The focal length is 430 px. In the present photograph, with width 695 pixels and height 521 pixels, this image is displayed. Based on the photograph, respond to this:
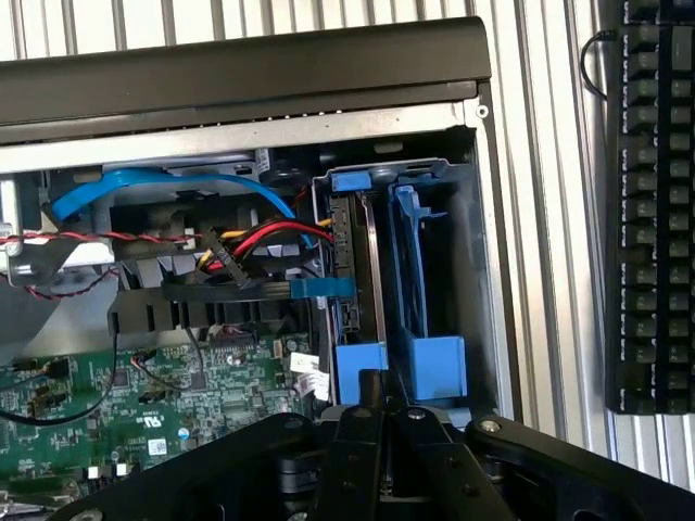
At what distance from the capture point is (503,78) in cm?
34.6

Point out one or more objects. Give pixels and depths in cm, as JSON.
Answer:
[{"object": "green motherboard", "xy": [130, 402], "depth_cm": 32.2}]

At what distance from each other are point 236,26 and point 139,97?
0.220 metres

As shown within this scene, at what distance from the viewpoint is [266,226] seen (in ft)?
0.500

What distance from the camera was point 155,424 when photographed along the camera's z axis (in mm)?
322

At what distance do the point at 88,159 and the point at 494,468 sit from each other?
180mm

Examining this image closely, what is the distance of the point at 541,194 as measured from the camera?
346 millimetres

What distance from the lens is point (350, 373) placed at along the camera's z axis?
184 mm

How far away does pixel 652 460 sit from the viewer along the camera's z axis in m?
0.344

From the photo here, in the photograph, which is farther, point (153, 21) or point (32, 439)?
point (153, 21)

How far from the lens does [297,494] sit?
0.100 m

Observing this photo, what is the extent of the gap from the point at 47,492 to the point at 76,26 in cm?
36.9

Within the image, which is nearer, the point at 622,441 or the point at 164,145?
the point at 164,145

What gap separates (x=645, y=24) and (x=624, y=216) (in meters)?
0.141

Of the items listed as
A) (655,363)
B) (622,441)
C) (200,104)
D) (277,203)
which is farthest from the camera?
(622,441)

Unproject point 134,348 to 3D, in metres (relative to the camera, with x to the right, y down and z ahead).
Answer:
(-0.163, 0.064, 0.324)

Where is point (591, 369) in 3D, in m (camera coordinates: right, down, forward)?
(0.200, 0.085, 0.346)

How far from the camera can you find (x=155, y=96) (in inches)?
6.64
